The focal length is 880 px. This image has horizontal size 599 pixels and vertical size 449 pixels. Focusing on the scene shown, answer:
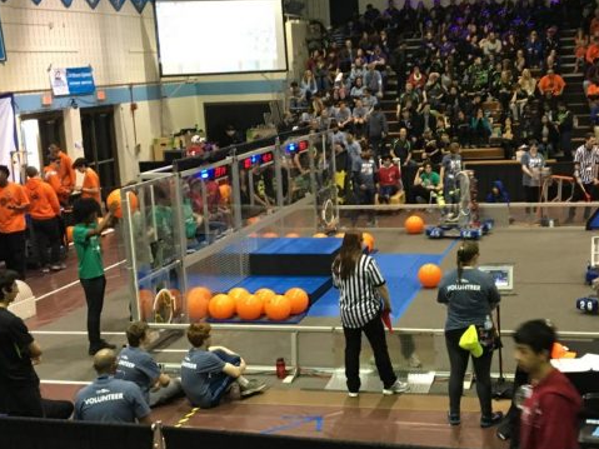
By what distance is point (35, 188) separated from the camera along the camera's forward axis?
1452cm

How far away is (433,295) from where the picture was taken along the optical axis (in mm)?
11870

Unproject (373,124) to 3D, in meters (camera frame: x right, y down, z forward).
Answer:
(1.85, -2.50, 21.85)

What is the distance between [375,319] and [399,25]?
2036 centimetres

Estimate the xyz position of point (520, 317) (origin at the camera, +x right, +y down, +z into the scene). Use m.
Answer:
(2.69, 1.13, 10.49)

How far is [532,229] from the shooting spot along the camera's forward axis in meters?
15.3

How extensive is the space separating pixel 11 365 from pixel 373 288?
304cm

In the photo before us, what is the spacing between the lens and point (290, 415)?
26.5ft

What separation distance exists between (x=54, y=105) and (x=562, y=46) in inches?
576

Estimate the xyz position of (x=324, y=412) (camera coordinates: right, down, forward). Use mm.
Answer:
(235, 1723, 8094)

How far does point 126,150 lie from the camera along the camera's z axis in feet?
72.6

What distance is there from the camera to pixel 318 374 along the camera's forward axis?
9.05 m

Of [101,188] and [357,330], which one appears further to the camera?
[101,188]

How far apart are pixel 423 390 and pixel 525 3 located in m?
20.5

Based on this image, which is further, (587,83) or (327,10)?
(327,10)

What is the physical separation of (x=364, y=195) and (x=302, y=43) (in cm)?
1078

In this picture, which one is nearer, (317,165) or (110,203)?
(110,203)

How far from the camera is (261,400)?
8519 millimetres

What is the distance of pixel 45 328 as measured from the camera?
11.6 metres

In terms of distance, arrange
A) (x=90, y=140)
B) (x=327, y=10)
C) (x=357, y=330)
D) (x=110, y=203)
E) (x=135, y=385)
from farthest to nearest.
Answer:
1. (x=327, y=10)
2. (x=90, y=140)
3. (x=110, y=203)
4. (x=357, y=330)
5. (x=135, y=385)

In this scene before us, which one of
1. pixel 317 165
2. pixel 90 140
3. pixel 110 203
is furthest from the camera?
pixel 90 140

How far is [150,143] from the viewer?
23206mm

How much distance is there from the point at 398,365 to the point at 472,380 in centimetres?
75
